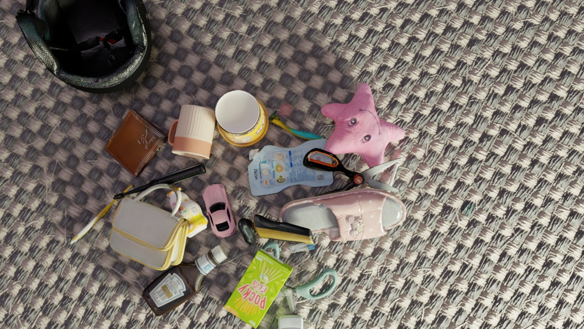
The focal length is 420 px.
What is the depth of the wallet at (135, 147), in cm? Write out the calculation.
Edge pixels: (151, 122), (118, 162)
Real span parallel to the image plane ≈ 11.8 cm
Span in the image = sqrt((151 - 118)^2 + (162 - 122)^2) = 52 px
Distance = focal length * real span / span in the image = 420 * 11.8 / 52 = 95.3 cm
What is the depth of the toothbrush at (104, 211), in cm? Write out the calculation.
Edge pixels: (70, 244), (131, 185)
Real span parallel to the image plane ≈ 19.3 cm
Span in the image = sqrt((131 - 70)^2 + (244 - 185)^2) = 85 px
Distance = focal length * real span / span in the image = 420 * 19.3 / 85 = 95.4 cm
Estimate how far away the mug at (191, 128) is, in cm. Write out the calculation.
Edge pixels: (192, 104), (192, 157)
Real span parallel to the image plane ≈ 11.9 cm
Span in the image = 157 - 104 = 53 px
Distance = focal length * real span / span in the image = 420 * 11.9 / 53 = 94.3 cm
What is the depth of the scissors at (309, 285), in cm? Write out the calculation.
Edge pixels: (262, 248), (337, 283)
Real span parallel to the image plane ≈ 18.2 cm
Span in the image = sqrt((337 - 262)^2 + (283 - 248)^2) = 83 px
Distance = focal length * real span / span in the image = 420 * 18.2 / 83 = 92.1 cm
